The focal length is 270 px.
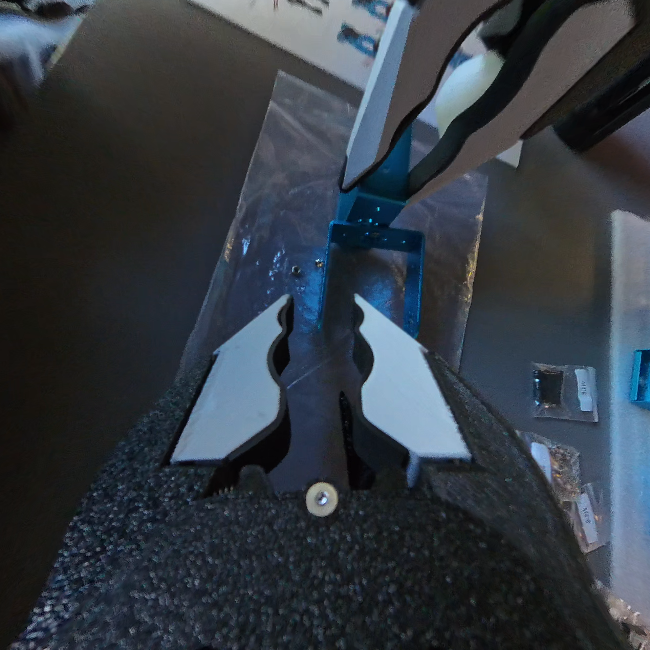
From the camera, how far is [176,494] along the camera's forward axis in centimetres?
5.6

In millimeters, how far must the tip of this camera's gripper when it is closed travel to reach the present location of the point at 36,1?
510

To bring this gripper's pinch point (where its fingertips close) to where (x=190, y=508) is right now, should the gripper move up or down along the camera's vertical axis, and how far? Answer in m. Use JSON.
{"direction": "down", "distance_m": 0.049}

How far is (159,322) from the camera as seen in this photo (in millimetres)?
157

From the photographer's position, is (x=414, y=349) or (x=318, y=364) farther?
(x=318, y=364)

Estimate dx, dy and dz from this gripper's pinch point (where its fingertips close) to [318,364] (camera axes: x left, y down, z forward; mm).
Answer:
(3, 40, 19)

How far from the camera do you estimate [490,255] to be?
21.1 centimetres

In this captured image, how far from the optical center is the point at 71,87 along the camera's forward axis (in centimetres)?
16.7

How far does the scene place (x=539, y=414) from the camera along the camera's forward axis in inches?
7.72

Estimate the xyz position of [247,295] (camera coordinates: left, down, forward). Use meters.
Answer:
(0.048, -0.019, 0.169)

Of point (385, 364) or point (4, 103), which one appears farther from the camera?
point (4, 103)

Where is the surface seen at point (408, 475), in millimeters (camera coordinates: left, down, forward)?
(-20, 36, 65)

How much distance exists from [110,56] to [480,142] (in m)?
0.232

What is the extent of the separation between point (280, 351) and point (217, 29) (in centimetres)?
24.5

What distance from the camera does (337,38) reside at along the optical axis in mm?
213

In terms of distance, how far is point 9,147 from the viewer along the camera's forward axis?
0.155 metres

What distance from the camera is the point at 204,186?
6.87 inches

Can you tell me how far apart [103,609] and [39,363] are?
0.157 m

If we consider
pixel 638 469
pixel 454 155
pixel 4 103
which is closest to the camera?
pixel 454 155

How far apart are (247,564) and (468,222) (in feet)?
0.787

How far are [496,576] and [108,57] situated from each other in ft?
0.979

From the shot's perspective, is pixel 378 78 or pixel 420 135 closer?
pixel 378 78

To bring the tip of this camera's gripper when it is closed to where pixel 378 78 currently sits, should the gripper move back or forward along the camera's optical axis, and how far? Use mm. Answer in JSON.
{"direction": "back", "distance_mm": 50}

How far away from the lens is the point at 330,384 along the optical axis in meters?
0.171

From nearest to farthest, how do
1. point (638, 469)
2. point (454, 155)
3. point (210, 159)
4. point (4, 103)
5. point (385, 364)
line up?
point (385, 364)
point (454, 155)
point (210, 159)
point (638, 469)
point (4, 103)

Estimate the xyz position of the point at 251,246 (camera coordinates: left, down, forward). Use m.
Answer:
(0.047, -0.050, 0.175)

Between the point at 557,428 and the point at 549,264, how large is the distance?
5.01 inches
